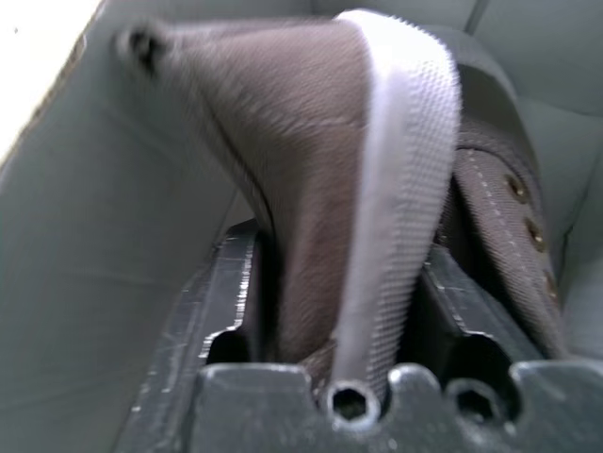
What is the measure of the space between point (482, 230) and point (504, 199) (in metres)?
0.013

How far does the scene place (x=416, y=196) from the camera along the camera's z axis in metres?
0.061

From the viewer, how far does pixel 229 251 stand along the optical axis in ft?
0.239

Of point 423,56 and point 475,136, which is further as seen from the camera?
point 475,136

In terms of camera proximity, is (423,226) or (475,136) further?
(475,136)

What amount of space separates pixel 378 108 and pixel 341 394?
45 millimetres

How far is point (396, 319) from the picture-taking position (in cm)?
6.3

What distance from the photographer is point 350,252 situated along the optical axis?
0.199 feet

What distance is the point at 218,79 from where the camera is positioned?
0.217ft

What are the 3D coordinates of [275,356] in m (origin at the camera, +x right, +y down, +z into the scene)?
(-0.004, 0.023, 0.065)

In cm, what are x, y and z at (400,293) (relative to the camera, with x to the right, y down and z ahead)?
(1.8, 1.2, 6.4)

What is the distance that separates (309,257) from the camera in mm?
63

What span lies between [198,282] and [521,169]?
0.090 m

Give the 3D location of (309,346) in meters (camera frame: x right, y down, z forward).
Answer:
(0.002, 0.021, 0.064)

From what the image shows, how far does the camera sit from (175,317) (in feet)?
0.202

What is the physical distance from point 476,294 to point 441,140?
27 millimetres

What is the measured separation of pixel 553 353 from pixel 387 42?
6.1cm

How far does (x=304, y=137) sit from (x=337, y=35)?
1.9 centimetres

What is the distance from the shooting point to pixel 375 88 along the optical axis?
0.189ft

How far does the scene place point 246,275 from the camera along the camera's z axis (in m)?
0.065
